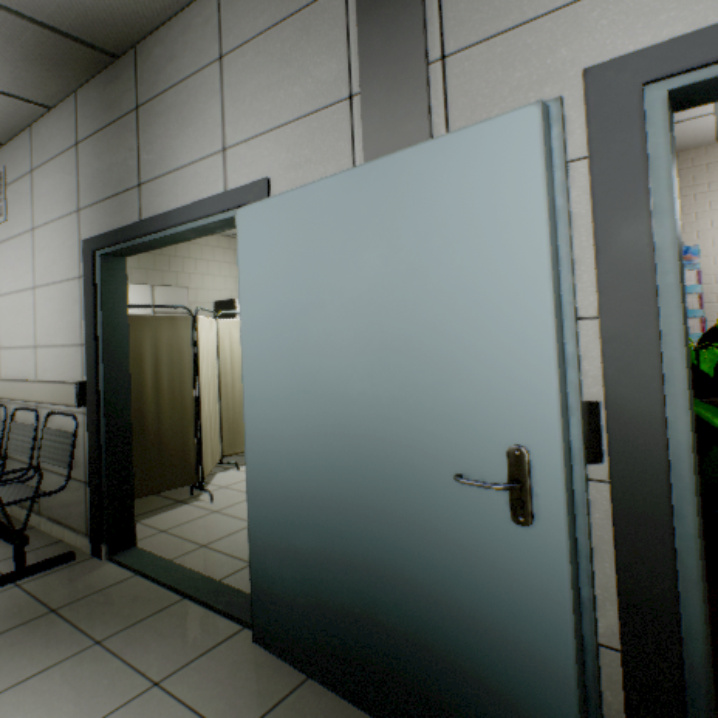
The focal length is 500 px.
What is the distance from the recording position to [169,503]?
4.47 meters

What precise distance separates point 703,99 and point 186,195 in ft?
7.58

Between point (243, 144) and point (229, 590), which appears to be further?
point (229, 590)

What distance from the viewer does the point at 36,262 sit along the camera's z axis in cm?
384

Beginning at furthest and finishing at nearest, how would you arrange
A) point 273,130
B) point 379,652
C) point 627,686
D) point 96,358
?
1. point 96,358
2. point 273,130
3. point 379,652
4. point 627,686

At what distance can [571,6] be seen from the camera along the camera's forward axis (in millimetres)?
1498

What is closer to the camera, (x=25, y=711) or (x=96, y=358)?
(x=25, y=711)

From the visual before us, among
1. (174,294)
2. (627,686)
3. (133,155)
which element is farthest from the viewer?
(174,294)

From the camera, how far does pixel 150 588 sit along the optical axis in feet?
9.66

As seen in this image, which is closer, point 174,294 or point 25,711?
point 25,711

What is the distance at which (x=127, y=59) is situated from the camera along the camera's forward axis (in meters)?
2.93

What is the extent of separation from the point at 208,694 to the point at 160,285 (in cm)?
574

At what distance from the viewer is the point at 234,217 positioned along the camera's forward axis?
2467mm

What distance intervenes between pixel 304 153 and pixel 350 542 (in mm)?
1638

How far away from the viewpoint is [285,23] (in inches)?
85.0

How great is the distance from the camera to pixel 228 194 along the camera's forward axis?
2418 mm

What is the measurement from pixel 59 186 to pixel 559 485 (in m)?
3.91

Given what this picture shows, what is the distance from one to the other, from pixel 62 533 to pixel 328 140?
11.4ft

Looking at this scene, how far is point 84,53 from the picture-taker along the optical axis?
113 inches

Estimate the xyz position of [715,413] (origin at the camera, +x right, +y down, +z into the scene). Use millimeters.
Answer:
(1950, 284, 2903)

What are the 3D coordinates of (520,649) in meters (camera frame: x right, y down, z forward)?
(0.46, 0.82, 1.53)

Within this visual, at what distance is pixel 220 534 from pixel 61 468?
1324 millimetres

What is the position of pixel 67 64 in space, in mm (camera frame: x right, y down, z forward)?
(-1914, -1935, 2972)
